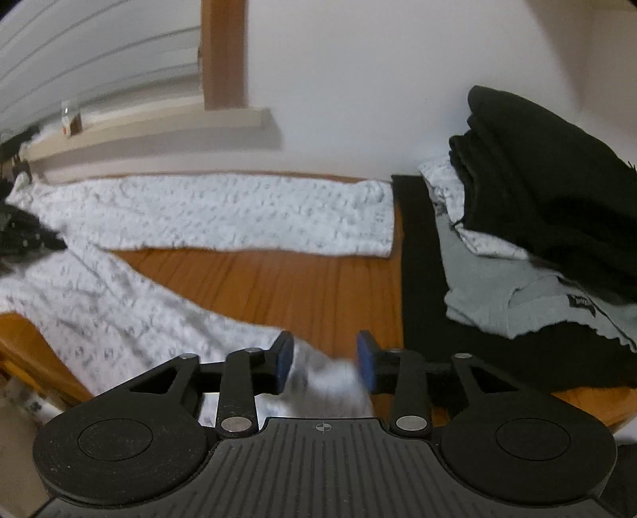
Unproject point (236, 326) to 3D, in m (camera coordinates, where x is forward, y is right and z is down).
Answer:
(0.226, -0.069, 0.049)

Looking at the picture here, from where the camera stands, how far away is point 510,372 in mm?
177

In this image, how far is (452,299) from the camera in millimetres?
225

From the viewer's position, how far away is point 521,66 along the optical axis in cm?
32.8

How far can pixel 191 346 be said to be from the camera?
20.2cm

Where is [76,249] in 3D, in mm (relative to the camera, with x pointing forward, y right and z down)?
(286, -317, -20)

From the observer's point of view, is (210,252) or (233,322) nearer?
(233,322)

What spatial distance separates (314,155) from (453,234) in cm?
27.4

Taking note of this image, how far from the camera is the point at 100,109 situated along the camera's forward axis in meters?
0.498

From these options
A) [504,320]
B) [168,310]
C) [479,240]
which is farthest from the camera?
[479,240]

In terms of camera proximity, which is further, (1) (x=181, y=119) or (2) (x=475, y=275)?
(1) (x=181, y=119)

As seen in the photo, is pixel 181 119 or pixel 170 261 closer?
pixel 170 261

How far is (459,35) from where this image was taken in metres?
0.323

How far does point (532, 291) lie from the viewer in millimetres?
216

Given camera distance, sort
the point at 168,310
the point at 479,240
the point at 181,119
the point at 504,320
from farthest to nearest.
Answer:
the point at 181,119
the point at 479,240
the point at 168,310
the point at 504,320

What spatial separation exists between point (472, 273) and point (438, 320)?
59mm

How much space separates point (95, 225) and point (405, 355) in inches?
17.70

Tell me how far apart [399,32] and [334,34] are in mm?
100

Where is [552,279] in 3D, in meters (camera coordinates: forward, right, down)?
(0.226, 0.219, 0.013)

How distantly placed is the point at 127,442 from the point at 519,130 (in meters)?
0.393

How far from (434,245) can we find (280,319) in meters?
0.185

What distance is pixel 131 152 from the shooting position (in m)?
0.488

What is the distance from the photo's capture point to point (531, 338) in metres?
0.193
